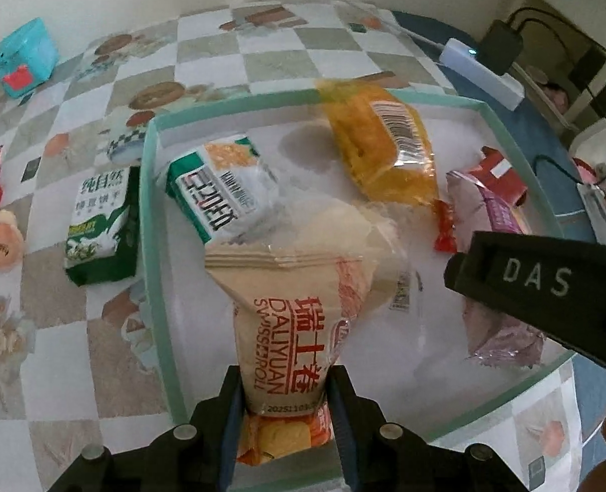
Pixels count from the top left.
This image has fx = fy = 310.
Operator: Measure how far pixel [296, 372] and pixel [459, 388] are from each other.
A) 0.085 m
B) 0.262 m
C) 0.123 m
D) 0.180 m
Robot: C
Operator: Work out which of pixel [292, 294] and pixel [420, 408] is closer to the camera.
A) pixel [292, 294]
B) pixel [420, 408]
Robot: A
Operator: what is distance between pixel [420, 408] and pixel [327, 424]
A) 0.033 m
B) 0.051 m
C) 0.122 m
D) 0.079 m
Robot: D
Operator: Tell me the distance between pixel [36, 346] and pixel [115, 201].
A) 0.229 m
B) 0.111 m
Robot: B
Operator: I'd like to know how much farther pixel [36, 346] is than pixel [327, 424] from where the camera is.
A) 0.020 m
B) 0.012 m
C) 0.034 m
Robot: C
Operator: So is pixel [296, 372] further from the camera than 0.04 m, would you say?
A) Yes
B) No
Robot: A
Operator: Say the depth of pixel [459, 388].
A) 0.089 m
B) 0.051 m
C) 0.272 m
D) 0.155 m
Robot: D
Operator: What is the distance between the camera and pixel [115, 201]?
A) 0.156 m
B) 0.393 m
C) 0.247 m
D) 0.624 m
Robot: A
